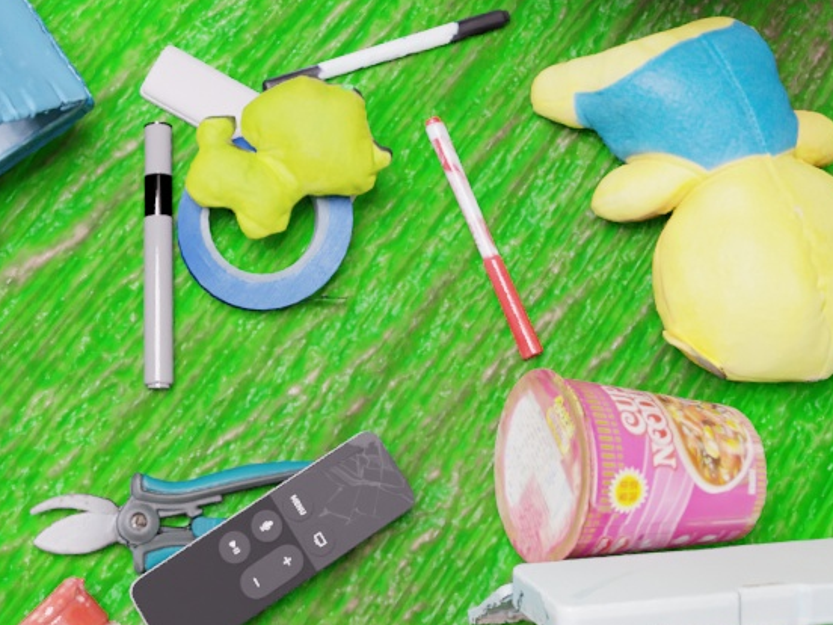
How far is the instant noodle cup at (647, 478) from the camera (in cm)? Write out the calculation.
Edges: (494, 466), (766, 466)
Physical size across the line of sight ≈ 13.6 cm
Size in the image = 766 - 494 = 272 px
Focal length ≈ 1380 px
Distance = focal length * physical size / size in the image = 1380 * 13.6 / 272 = 69.0 cm
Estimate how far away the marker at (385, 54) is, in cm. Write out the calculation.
Edges: (263, 88), (509, 15)
Physical size across the line of sight ≈ 14.4 cm
Size in the image = sqrt((509 - 263)^2 + (88 - 15)^2) = 257 px
Distance = focal length * physical size / size in the image = 1380 * 14.4 / 257 = 77.3 cm
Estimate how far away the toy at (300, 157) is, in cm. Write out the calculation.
Edges: (190, 198), (367, 114)
Physical size across the line of sight ≈ 10.0 cm
Size in the image = sqrt((367 - 190)^2 + (198 - 114)^2) = 196 px
Distance = focal length * physical size / size in the image = 1380 * 10.0 / 196 = 70.4 cm
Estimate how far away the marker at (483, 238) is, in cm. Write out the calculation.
Edges: (431, 117), (534, 358)
Physical size across the line of sight ≈ 14.3 cm
Size in the image = sqrt((534 - 431)^2 + (358 - 117)^2) = 262 px
Distance = focal length * physical size / size in the image = 1380 * 14.3 / 262 = 75.3 cm
